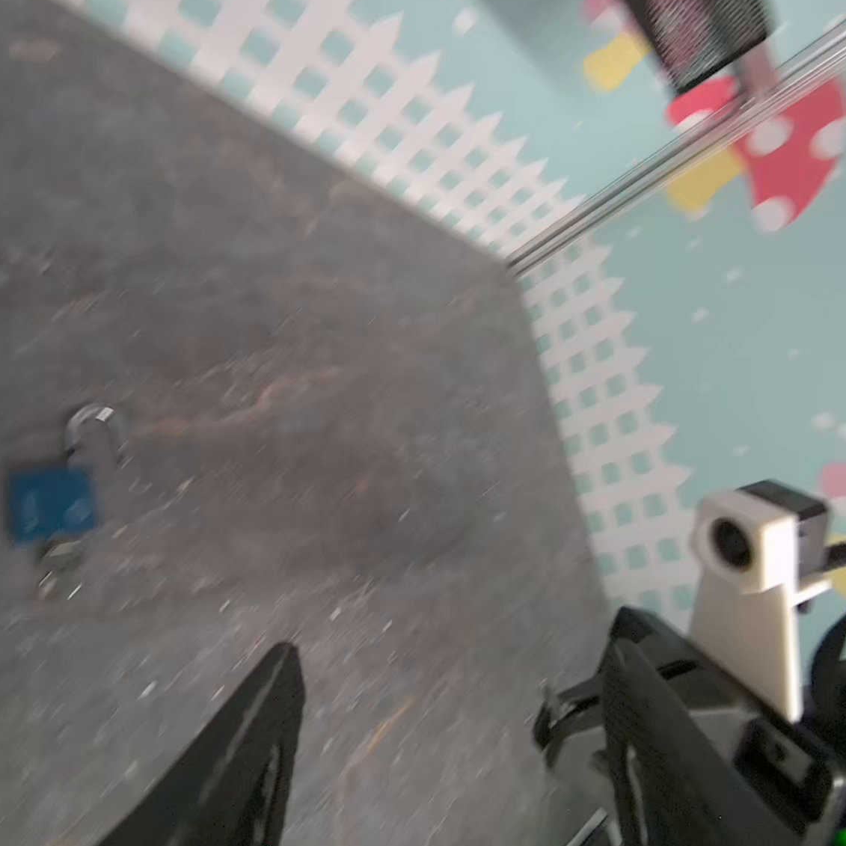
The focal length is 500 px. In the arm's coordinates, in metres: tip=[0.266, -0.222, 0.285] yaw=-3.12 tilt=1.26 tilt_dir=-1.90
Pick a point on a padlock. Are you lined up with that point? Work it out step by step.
Padlock: pixel (53, 506)
Where the gripper would land if lowered vertically: (25, 748)
Gap right in the picture ≈ -0.034 m, ignoring height (the point only appears right of the landing spot because of the viewpoint)
Gap up in the picture ≈ 0.101 m
Picture right, in the arm's axes = (cos(yaw), sin(yaw)) = (cos(-3.12), sin(-3.12)) = (-1.000, -0.022)
Picture up, in the arm's axes = (-sin(yaw), cos(yaw)) = (0.022, -1.000)
Move = gap right × picture right + gap up × picture up = -0.034 × (-1.000, -0.022) + 0.101 × (0.022, -1.000) = (0.036, -0.100) m
Target = tip + move = (0.266, -0.222) + (0.036, -0.100) = (0.302, -0.322) m
Length of the move = √(0.036² + (-0.100)²) = 0.106 m
Lined up (within 0.02 m)? 0.106 ≥ 0.02, so no
